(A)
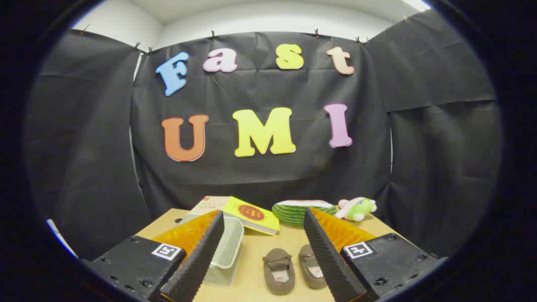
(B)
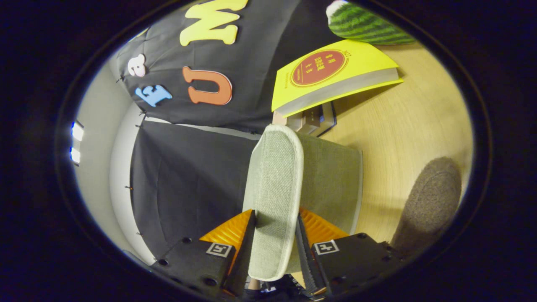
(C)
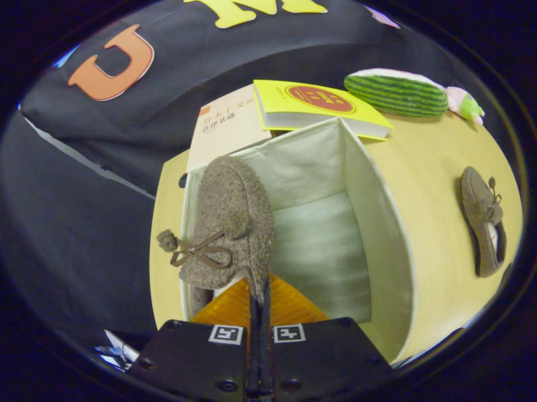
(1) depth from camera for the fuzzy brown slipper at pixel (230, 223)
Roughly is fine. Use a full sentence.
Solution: The fuzzy brown slipper at pixel (230, 223) sits 123 millimetres from the camera.
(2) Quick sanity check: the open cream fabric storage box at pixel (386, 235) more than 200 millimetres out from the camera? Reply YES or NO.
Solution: NO
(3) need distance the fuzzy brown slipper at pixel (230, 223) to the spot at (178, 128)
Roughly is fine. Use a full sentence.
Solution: Going straight from the fuzzy brown slipper at pixel (230, 223) to the spot at (178, 128) covers 578 millimetres.
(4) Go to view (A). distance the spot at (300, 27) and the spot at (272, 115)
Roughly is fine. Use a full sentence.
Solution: The real-world distance between the spot at (300, 27) and the spot at (272, 115) is approximately 952 millimetres.
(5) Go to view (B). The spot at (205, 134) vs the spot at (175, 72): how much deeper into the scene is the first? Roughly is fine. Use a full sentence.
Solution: Compared with the spot at (175, 72), the spot at (205, 134) is farther from the lens by 549 millimetres.
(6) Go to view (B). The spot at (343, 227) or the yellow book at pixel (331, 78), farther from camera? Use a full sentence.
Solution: As for the spot at (343, 227) and the yellow book at pixel (331, 78), the farther away is the yellow book at pixel (331, 78).
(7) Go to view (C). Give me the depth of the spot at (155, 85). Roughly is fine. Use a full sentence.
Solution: Relative to the camera, the spot at (155, 85) sits at a depth of 353 millimetres.
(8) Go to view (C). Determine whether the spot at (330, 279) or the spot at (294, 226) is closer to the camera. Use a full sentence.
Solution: Between the spot at (330, 279) and the spot at (294, 226), the one more in the foreground is the spot at (330, 279).
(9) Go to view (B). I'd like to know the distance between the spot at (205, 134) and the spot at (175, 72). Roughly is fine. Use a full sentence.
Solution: Going straight from the spot at (205, 134) to the spot at (175, 72) covers 657 millimetres.
